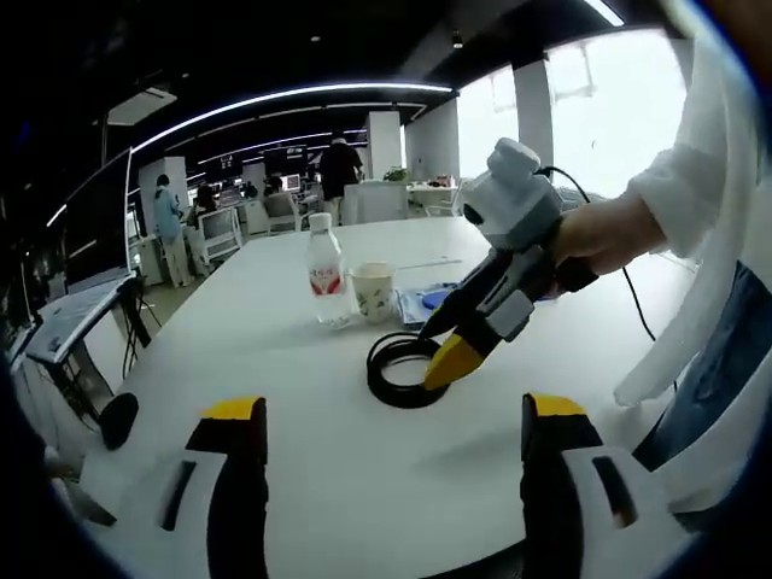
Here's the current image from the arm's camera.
<question>What gripper opening do I need for the white paper cup, in mm?</question>
<answer>Approximately 56 mm</answer>
<question>What gripper opening do I need for the bottle, in mm?</question>
<answer>Approximately 50 mm</answer>
<question>The bottle — depth, in mm?</question>
<answer>Approximately 343 mm</answer>
<question>The white paper cup — real length, in mm?</question>
<answer>Approximately 99 mm</answer>
<question>What depth would a depth sensor at the camera report for the white paper cup, in mm?</question>
<answer>Approximately 392 mm</answer>
